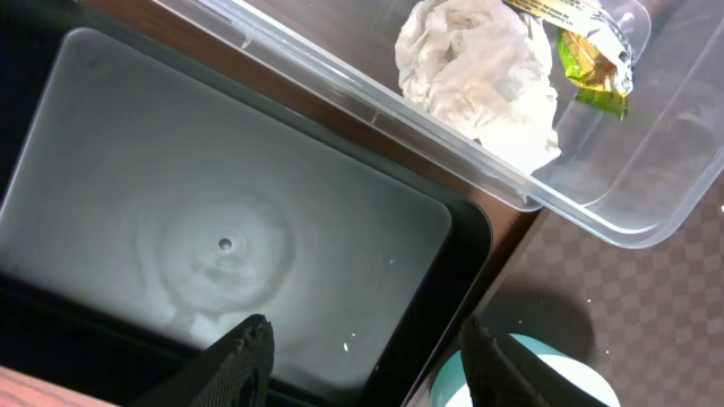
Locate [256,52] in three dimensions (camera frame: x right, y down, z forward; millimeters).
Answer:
(-62, -87, 209)

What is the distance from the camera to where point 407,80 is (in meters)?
0.193

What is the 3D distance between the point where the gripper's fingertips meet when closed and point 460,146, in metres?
0.077

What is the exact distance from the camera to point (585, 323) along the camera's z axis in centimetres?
25.9

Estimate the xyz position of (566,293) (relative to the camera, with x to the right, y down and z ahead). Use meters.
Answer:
(0.140, 0.062, 0.254)

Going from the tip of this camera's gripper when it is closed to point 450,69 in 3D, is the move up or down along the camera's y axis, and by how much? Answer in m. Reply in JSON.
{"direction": "up", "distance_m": 0.097}

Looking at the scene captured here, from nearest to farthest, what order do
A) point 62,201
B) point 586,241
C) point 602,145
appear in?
1. point 602,145
2. point 62,201
3. point 586,241

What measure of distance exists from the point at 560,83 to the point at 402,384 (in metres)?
0.213

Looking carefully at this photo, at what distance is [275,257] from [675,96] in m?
0.225

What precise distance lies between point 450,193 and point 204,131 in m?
0.152

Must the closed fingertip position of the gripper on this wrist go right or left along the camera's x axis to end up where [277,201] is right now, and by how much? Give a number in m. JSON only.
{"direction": "left", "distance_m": 0.053}

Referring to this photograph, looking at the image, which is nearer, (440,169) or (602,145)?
(602,145)

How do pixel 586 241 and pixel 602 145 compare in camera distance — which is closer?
pixel 602 145

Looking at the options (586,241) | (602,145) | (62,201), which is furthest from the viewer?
(586,241)

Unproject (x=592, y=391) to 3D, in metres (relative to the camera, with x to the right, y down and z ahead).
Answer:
(0.137, 0.113, 0.219)

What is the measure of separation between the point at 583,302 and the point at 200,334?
262 mm

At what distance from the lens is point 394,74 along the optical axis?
0.710ft

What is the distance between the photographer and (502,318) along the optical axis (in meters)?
0.253

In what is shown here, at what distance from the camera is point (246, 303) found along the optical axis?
9.41 inches

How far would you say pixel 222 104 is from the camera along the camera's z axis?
21.5cm

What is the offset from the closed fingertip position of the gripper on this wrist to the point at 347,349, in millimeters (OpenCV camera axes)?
(-11, 66, 155)

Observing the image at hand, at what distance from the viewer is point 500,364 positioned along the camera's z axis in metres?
0.072

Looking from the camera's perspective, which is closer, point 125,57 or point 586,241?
point 125,57

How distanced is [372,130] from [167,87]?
4.78 inches

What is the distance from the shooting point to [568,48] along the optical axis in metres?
0.202

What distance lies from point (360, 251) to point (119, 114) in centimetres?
16.5

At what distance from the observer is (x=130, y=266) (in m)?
0.229
